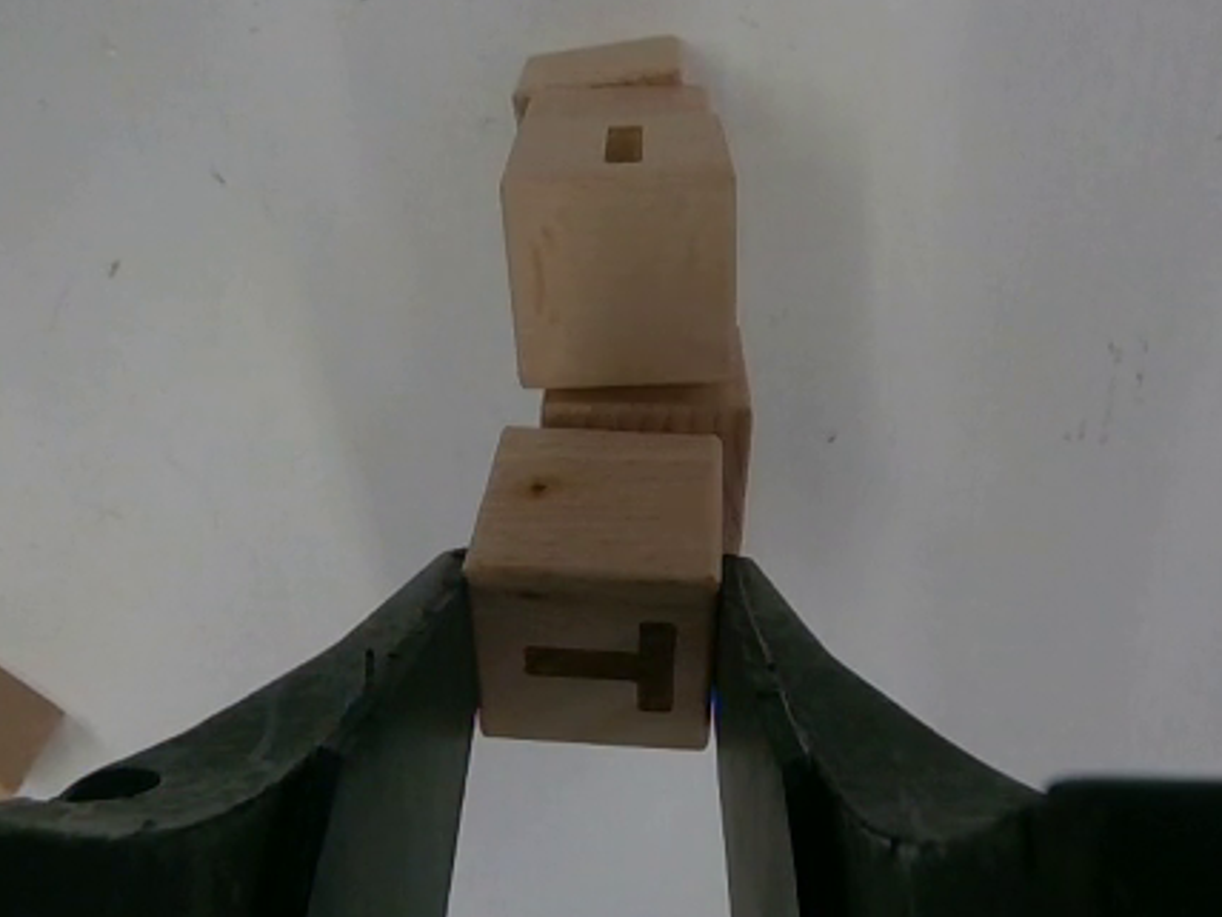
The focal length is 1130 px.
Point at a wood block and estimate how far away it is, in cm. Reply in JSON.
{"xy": [592, 569], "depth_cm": 13.1}
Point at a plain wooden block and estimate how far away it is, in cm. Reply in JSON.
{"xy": [649, 61], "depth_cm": 20.3}
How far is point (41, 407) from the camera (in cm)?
25.8
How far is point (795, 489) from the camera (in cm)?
27.1
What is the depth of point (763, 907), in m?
0.082
